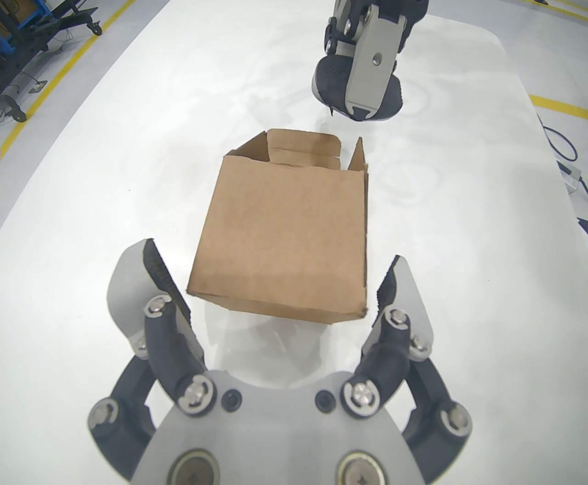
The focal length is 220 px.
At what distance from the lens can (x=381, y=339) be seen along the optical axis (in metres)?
0.077

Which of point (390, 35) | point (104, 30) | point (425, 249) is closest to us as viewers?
point (390, 35)

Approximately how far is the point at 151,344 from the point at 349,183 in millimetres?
117

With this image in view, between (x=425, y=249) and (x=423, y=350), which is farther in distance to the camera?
(x=425, y=249)

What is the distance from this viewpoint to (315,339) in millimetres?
166

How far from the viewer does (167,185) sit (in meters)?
0.219

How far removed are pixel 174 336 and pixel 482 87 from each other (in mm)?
445

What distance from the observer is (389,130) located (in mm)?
243

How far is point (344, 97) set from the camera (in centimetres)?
12.7

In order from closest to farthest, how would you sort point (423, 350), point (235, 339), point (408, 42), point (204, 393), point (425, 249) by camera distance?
point (204, 393) → point (423, 350) → point (235, 339) → point (425, 249) → point (408, 42)

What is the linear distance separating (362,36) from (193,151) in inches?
7.33

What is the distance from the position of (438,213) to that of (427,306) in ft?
0.298

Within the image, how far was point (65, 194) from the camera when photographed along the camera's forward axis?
0.217 meters

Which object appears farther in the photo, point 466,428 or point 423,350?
point 423,350

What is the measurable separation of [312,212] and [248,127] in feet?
0.612

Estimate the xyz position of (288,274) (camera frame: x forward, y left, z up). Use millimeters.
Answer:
(97, -3, -12)

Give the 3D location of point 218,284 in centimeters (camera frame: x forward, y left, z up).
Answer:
(10.0, 2.9, -1.7)

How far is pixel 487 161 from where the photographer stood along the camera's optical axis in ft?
0.745

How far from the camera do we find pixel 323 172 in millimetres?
125

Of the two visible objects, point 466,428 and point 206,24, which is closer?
point 466,428

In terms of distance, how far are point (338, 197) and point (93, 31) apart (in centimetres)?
266.3

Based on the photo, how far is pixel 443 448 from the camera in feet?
0.181

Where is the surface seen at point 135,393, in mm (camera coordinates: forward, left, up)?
(72, 50, -51)
